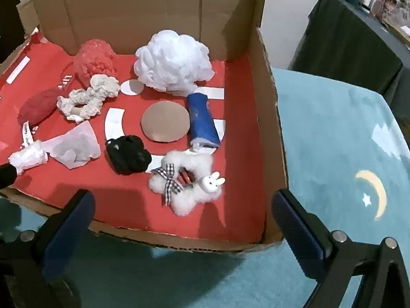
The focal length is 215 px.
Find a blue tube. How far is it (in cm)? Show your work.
Location: (202, 118)
Opposite edges: (190, 125), (213, 117)
Size in pixels = sqrt((213 - 190)^2 + (125 - 117)^2) = 24 px
Real size ≈ 2.6 cm
Depth = focal length * real size / size in pixels = 215 * 2.6 / 24 = 23.3 cm
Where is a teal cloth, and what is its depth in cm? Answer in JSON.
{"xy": [340, 149], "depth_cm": 21.6}
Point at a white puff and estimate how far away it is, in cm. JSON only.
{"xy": [173, 64], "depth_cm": 21.5}
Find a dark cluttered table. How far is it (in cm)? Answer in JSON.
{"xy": [357, 60], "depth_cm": 55.6}
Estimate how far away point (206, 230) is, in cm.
16.5
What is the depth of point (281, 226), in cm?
9.0
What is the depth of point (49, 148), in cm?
19.9
